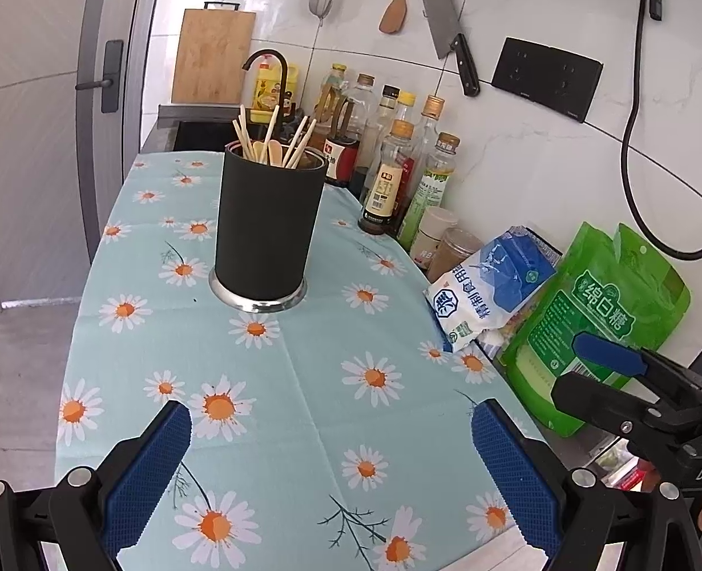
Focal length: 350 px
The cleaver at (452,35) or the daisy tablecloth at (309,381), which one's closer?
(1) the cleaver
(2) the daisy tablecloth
(2)

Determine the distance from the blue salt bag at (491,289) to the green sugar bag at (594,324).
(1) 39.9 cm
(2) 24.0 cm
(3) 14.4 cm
(3)

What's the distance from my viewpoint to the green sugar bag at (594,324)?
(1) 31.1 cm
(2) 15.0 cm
(1)

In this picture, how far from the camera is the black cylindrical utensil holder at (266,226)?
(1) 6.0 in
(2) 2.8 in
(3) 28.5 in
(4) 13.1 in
(4)

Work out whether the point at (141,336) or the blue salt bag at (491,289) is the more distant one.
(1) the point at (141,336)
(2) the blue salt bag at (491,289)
(2)

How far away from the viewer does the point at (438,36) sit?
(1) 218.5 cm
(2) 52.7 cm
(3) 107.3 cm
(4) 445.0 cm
(2)

